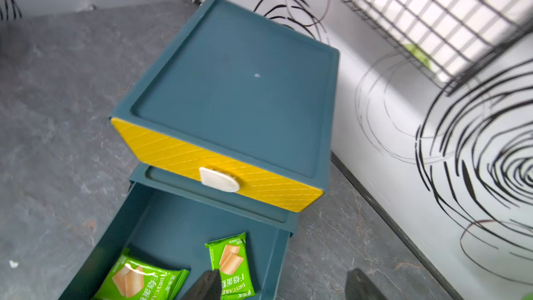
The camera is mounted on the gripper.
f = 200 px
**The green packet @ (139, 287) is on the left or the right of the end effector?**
Measured against the claw, the green packet @ (139, 287) lies left.

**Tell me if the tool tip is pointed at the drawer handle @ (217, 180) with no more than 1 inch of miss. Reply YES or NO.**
NO

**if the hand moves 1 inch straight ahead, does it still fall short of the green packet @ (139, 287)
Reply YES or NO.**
YES

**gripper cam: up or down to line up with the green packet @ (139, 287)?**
As shown by the wrist cam, the gripper reaches the green packet @ (139, 287) in aim by moving down.

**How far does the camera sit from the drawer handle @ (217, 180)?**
Looking through the camera, the drawer handle @ (217, 180) is about 7.4 inches away.

